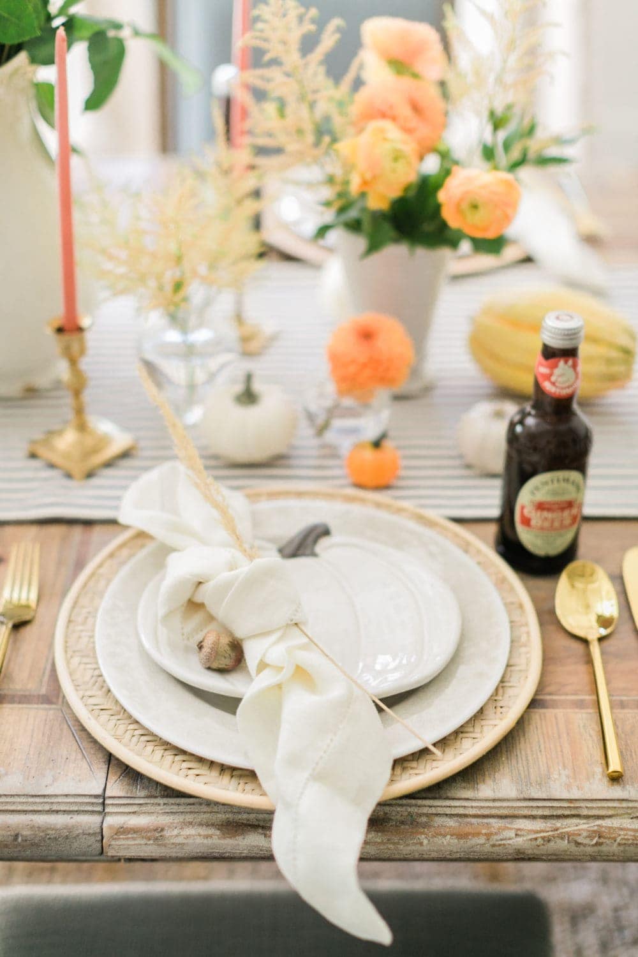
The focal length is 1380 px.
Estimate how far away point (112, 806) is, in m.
0.90
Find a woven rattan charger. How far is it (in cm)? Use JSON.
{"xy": [247, 783], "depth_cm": 89.0}
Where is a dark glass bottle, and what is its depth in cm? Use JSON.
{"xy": [546, 457], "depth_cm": 104.3}
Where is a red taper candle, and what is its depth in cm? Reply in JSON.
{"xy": [64, 185], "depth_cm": 111.5}
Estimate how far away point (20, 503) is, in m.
1.20
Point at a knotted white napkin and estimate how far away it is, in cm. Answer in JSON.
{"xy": [281, 700], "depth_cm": 90.2}
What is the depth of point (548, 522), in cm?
106.4
